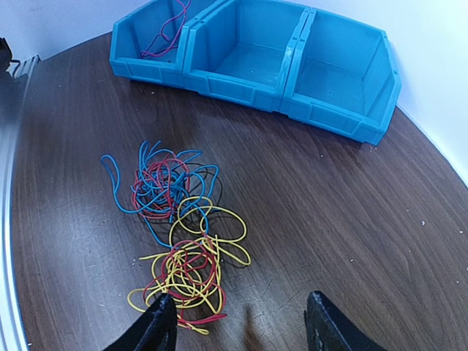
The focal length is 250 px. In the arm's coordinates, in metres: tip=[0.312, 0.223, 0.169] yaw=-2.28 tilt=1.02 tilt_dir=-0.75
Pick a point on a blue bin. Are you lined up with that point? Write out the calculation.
Blue bin: at (344, 85)
Where the gripper would land if it went straight down: (233, 317)
Offset right in the picture ≈ 0.211 m
Offset up in the picture ≈ 0.370 m
Picture right, in the arm's axes = (cos(yaw), sin(yaw)) = (cos(-2.28), sin(-2.28)) = (-0.651, -0.759)
Picture up, in the arm's axes = (-sin(yaw), cos(yaw)) = (0.759, -0.651)
Move = offset right · picture right + offset up · picture up = 0.211 · (-0.651, -0.759) + 0.370 · (0.759, -0.651) = (0.143, -0.401) m
New position = tip + move = (0.312, 0.223) + (0.143, -0.401) = (0.455, -0.178) m
Length of the move = √(0.143² + (-0.401)²) = 0.426 m
Lined up (within 0.02 m)? 0.426 ≥ 0.02, so no
